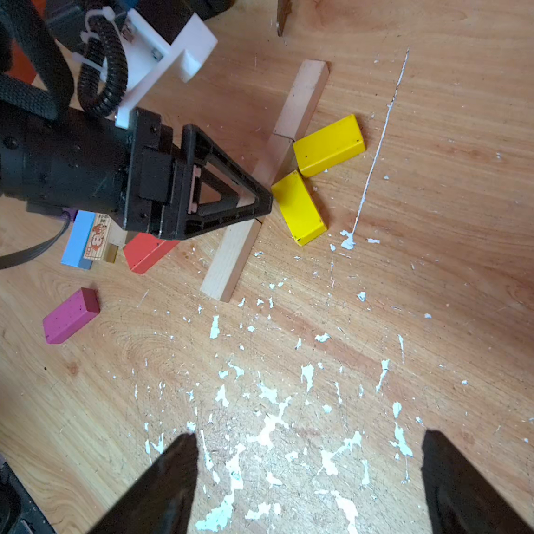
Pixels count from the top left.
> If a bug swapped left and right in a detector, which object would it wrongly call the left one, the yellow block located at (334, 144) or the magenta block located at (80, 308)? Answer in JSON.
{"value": "the yellow block"}
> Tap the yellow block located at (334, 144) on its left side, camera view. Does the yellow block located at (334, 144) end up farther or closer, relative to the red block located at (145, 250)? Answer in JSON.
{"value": "farther"}
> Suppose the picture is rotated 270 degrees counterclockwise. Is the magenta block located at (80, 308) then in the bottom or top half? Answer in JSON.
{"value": "top"}
